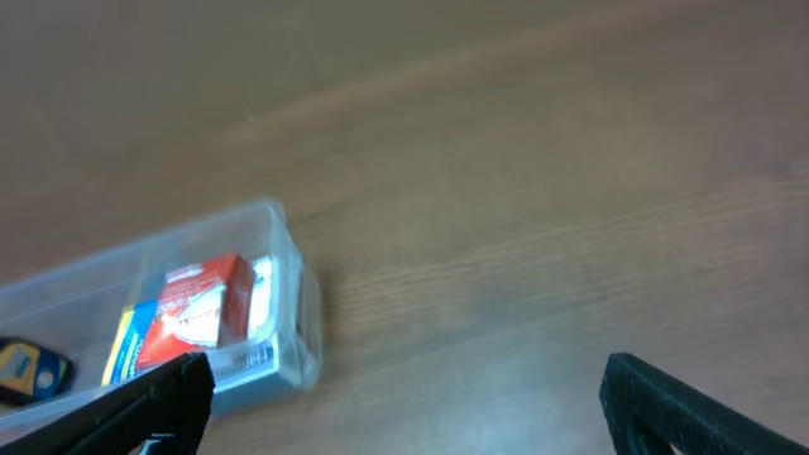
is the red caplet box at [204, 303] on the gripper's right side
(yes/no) no
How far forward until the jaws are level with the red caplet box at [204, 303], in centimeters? 18.6
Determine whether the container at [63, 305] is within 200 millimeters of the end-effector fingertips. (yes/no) no
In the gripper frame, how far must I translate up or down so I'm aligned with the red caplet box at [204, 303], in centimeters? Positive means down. 11.3
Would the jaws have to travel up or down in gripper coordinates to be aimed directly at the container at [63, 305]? down
